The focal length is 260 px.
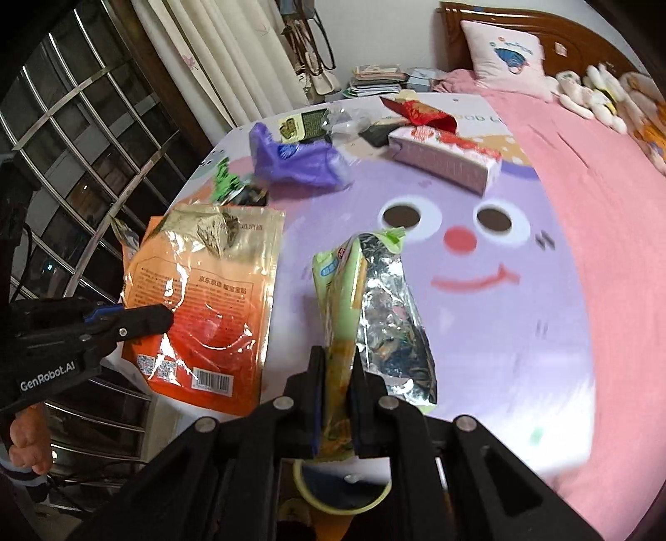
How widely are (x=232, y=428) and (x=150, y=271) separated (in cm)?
13.6

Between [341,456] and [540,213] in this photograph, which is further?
[540,213]

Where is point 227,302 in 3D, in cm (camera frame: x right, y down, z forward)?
(-7.2, 1.1, 16.2)

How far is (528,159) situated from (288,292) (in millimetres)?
370

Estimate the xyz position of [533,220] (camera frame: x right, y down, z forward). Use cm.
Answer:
(21.3, -7.1, 20.6)

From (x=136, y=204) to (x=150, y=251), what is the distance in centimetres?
64.1

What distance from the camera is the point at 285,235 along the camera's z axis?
286mm

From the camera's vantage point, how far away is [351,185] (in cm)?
30.1

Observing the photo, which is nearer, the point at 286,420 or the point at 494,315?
the point at 286,420

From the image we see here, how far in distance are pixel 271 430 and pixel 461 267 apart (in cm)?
20.3

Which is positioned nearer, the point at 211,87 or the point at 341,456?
the point at 341,456

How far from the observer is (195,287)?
15.7cm

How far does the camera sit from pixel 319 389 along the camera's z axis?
3.40 inches

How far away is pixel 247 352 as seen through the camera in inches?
6.27

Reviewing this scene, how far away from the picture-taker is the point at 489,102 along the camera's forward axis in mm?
570

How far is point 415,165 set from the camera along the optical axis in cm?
28.7

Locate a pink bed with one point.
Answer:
[603, 166]

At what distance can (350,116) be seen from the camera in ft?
1.021
